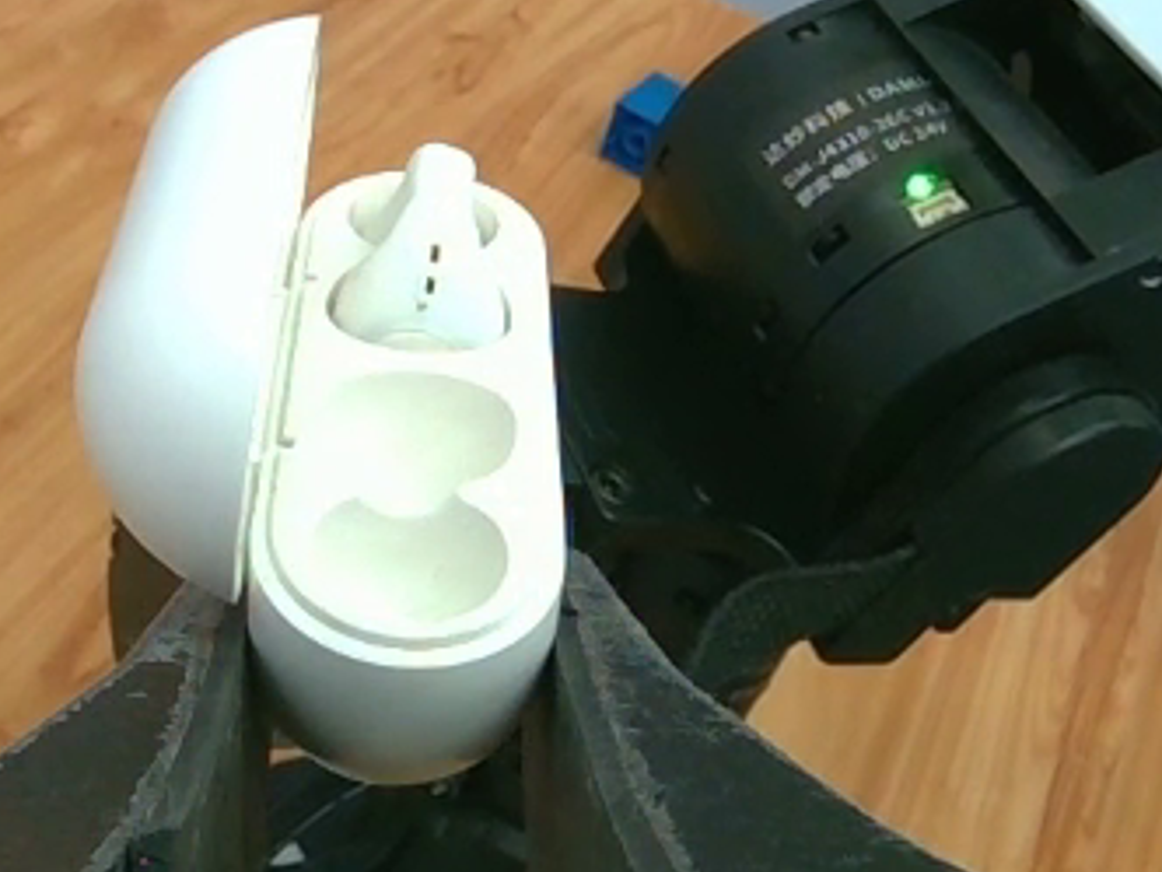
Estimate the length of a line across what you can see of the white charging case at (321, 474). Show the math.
Real size ≈ 6.4 cm
Edge pixels: (294, 19), (339, 767)
Size in the image = √((339 − 294)² + (767 − 19)²) = 749 px
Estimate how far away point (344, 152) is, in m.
0.686
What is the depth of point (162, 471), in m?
0.103
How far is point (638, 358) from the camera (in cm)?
24.3
